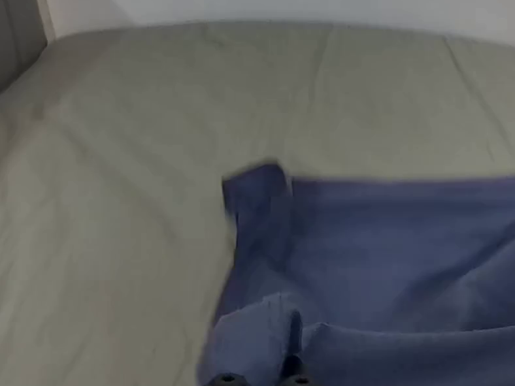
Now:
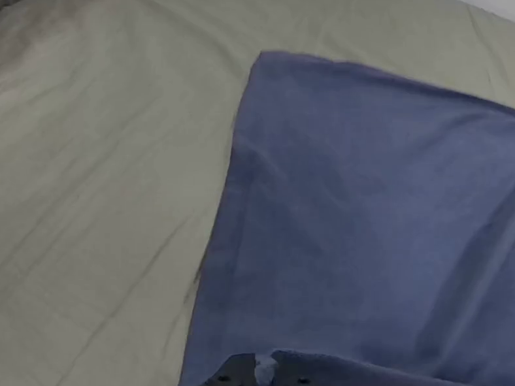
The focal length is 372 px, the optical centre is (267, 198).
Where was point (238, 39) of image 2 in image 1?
[182, 193]
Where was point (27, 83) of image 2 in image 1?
out of view
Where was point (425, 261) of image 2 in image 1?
out of view
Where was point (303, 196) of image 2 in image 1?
out of view
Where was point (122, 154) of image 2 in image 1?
out of view
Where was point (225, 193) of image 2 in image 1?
out of view
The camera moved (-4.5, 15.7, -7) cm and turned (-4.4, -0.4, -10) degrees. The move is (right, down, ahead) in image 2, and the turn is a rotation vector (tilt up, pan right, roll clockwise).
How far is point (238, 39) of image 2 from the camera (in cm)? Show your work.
Same point in image 1: (182, 193)
Lens distortion: too large to triangulate
Estimated depth ≈ 45.5 cm
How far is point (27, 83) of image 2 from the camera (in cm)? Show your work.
Same point in image 1: out of view, so can't triangulate
Estimated depth ≈ 35.1 cm
